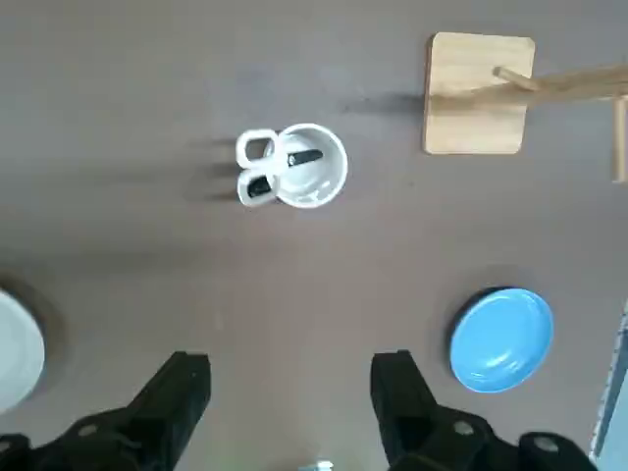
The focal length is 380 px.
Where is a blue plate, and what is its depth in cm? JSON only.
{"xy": [502, 336], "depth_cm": 66.2}
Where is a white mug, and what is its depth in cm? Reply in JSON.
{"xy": [310, 183], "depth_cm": 51.4}
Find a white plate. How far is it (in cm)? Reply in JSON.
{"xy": [23, 353], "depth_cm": 49.5}
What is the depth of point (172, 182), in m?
0.489
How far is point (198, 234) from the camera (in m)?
0.514
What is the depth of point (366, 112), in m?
0.519
